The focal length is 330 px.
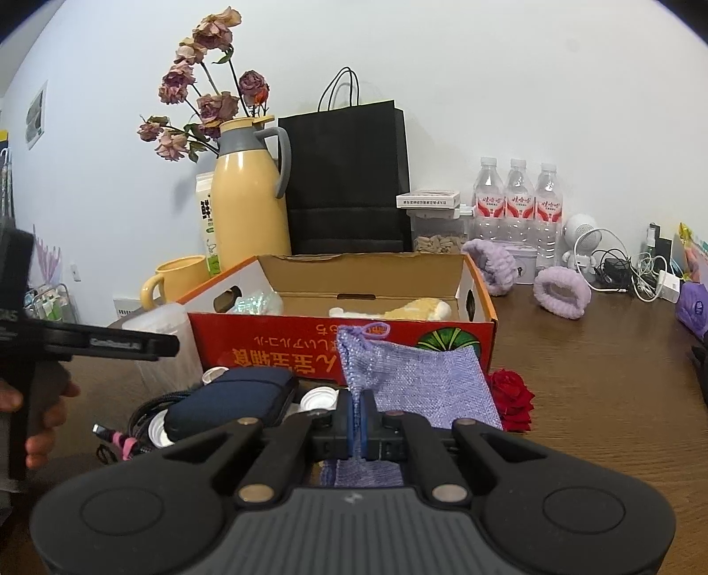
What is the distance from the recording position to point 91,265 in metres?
1.124

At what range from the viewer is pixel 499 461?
2.53 inches

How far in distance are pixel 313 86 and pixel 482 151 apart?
0.400 m

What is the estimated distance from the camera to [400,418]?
9.8cm

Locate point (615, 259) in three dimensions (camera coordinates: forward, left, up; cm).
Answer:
(51.9, -54.5, 12.5)

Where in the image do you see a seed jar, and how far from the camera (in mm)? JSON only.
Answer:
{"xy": [435, 229], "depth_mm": 551}

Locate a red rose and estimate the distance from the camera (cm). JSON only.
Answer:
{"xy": [508, 394], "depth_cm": 22.8}

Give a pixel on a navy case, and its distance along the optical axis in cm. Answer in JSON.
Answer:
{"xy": [229, 401], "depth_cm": 19.4}

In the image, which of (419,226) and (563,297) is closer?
(563,297)

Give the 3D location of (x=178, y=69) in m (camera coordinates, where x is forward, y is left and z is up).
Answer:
(0.416, 0.332, 0.470)

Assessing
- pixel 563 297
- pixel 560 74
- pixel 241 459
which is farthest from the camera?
pixel 560 74

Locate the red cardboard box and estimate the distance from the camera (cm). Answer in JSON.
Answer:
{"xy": [309, 340], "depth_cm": 28.0}

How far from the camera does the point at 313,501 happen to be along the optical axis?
5.3cm

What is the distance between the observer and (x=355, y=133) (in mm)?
535

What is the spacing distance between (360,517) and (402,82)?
2.418 ft

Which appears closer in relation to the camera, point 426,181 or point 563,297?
point 563,297

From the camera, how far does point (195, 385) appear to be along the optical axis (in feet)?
0.969

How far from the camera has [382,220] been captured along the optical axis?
0.583 meters

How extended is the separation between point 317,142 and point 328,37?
0.296m

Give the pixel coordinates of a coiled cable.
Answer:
(138, 415)

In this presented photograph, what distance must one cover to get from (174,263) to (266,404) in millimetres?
457

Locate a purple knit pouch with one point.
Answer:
(411, 375)

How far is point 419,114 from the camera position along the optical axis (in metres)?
0.575
